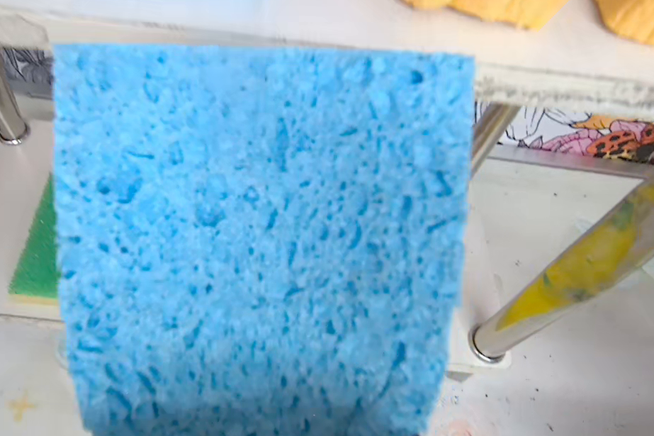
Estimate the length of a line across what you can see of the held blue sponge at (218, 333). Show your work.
Physical span: about 6.5 cm
Edges: (66, 333), (450, 333)
Span in the image = 450 - 66 = 384 px
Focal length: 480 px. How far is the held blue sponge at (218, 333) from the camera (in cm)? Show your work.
Depth = focal length * physical span / span in the image = 480 * 6.5 / 384 = 8.1 cm
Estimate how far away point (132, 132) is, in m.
0.08
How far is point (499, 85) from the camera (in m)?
0.17
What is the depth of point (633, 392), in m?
0.46
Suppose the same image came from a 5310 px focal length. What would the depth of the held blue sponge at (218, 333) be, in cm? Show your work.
Depth = focal length * physical span / span in the image = 5310 * 6.5 / 384 = 89.9 cm
